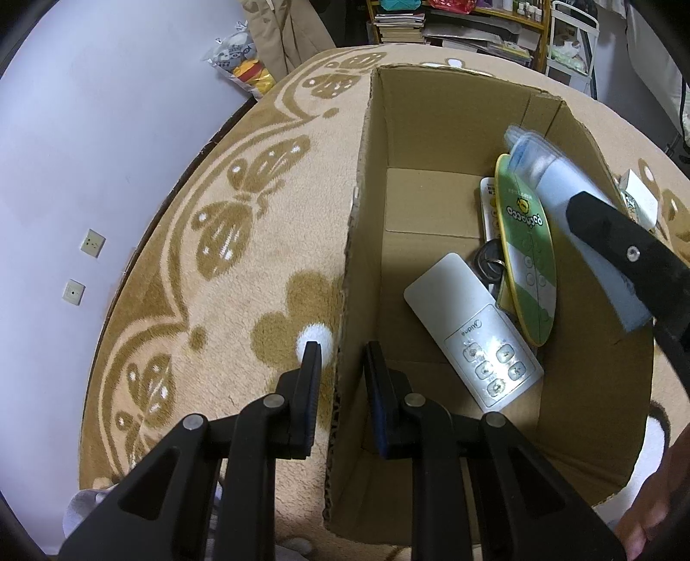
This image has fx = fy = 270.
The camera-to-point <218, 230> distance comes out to 27.1 cm.
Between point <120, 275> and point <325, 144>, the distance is 104.3 cm.
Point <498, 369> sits 14.1 cm from the camera.
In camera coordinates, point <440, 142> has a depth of 18.6 cm.
